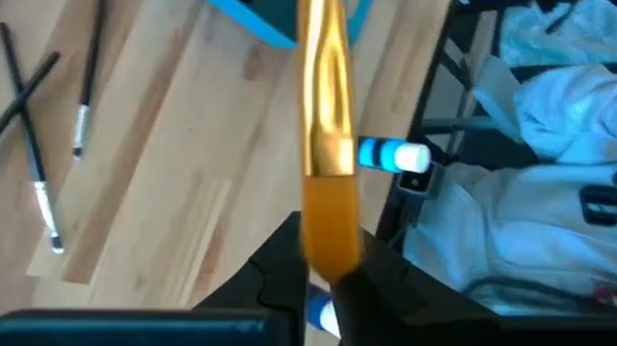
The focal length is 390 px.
I'd like to know how much farther pixel 194,200 is than the orange-handled brush near 325,93 from where the camera is.
Answer: 261 mm
Report the depth value at pixel 135,186.
Answer: 299 mm
Which is the closer of the two, pixel 182,102 or pixel 272,68?
Answer: pixel 182,102
From the camera, how far is pixel 453,217?
Answer: 736 mm
At what distance from the camera does pixel 262,40 appear?
Answer: 359 mm
what depth is pixel 417,194 at
Answer: 493 mm
Report the point-to-point distance between the orange-handled brush near 325,93 and pixel 194,200.
Answer: 284 mm
how far pixel 262,40 from pixel 182,102
Answer: 100 mm
